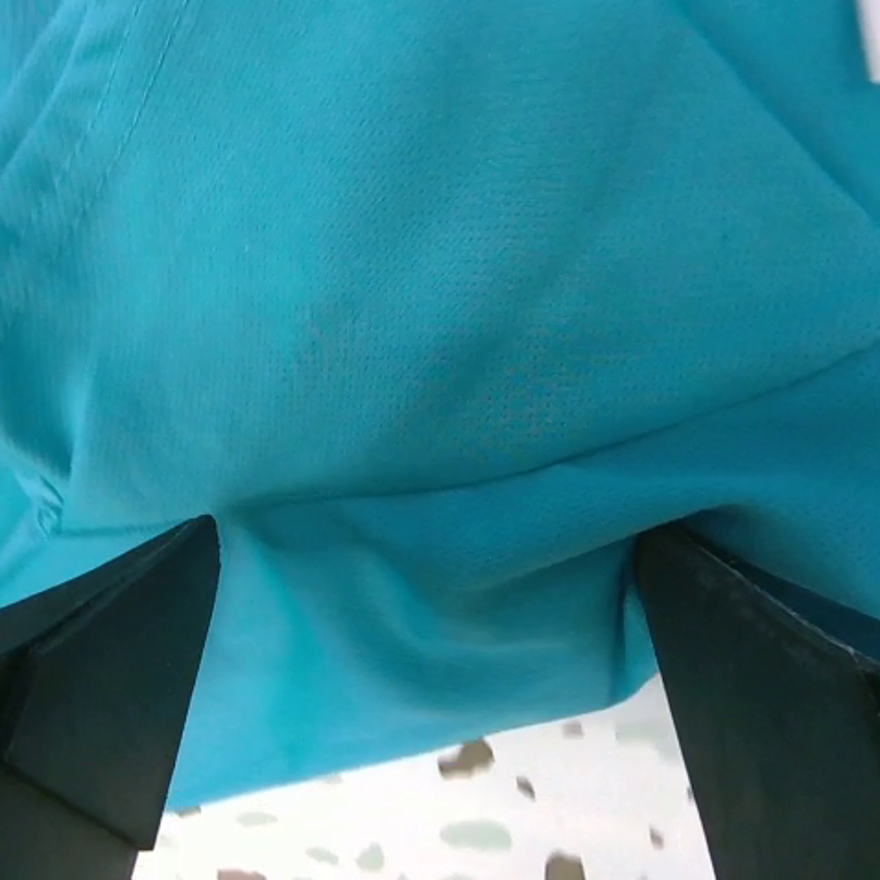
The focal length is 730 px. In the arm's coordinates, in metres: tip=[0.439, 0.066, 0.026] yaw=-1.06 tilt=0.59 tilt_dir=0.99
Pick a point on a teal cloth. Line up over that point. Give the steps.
Teal cloth: at (441, 290)
Spot straight below the gripper: (426, 535)
Error right in the image ≈ 0.004 m
Error up in the image ≈ 0.050 m
Image right, in the arm's axes = (cos(yaw), sin(yaw)) = (cos(-1.06), sin(-1.06)) = (0.489, -0.872)
Image up, in the arm's axes = (-sin(yaw), cos(yaw)) = (0.872, 0.489)
Move = error right * image right + error up * image up = 0.004 * (0.489, -0.872) + 0.050 * (0.872, 0.489) = (0.046, 0.021) m
Target = tip + move = (0.439, 0.066) + (0.046, 0.021) = (0.485, 0.087) m
Distance to move = sqrt(0.046^2 + 0.021^2) = 0.051 m
Lined up to begin with (within 0.02 m)? 0.051 >= 0.02, so no
